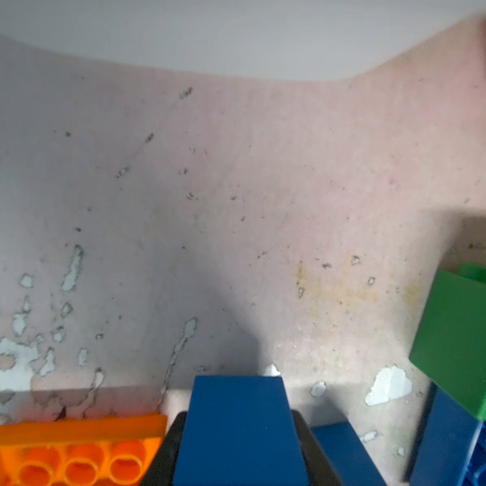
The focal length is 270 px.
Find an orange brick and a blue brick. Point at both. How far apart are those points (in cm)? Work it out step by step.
Orange brick: at (75, 452), depth ≈ 9.9 cm
Blue brick: at (240, 448), depth ≈ 7.2 cm
Offset across the image ≈ 6.3 cm
Depth offset = 9.9 − 7.2 = 2.7 cm
Total distance = √(offset across the image² + depth offset²) = √(6.3² + 2.7²) = 6.9 cm
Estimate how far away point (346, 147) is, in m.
0.090
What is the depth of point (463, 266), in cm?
10.3
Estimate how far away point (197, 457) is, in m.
0.069
